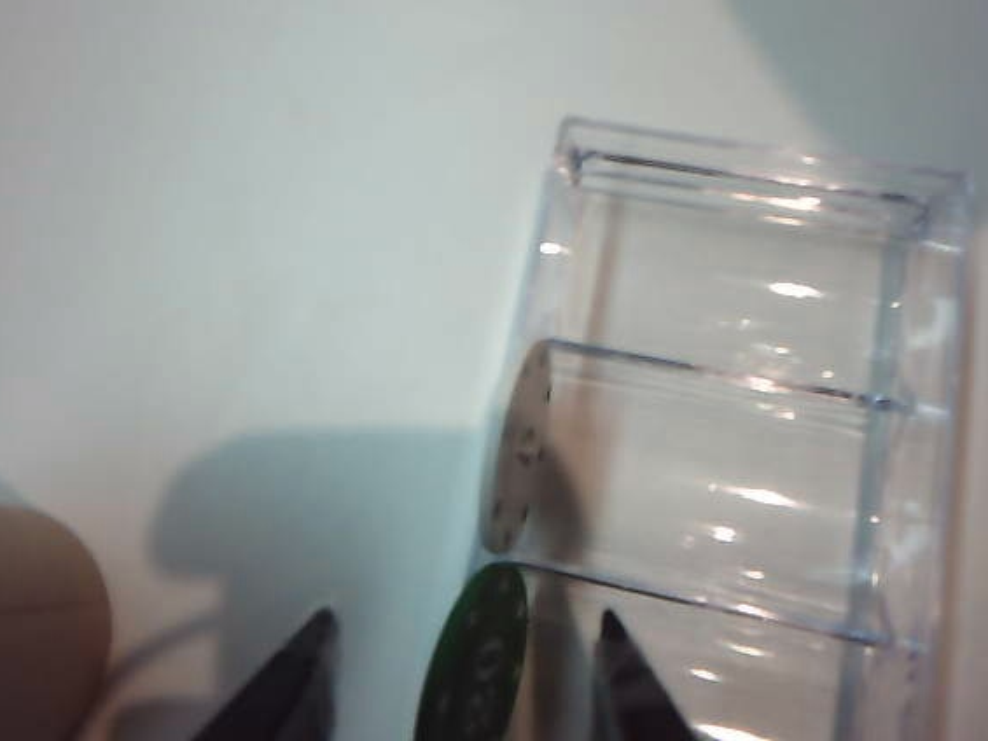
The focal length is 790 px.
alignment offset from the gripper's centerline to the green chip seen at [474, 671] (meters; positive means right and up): -0.002, -0.031
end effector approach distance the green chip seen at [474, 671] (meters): 0.019
